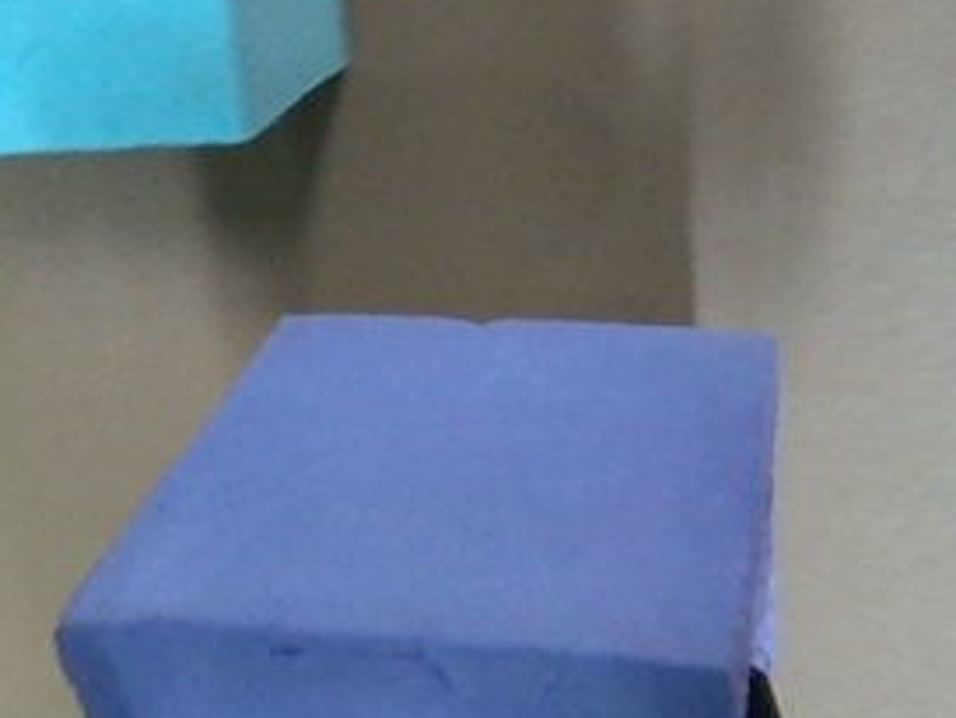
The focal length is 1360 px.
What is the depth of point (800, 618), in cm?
22.5
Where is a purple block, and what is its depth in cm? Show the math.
Location: (421, 639)
Edges: (73, 685), (742, 704)
Size in pixels = √((742 − 73)² + (704 − 685)²) = 669 px
True size ≈ 6.1 cm
Depth = focal length × true size ÷ size in pixels = 1360 × 6.1 ÷ 669 = 12.4 cm
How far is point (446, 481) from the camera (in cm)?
13.7
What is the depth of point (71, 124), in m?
0.155
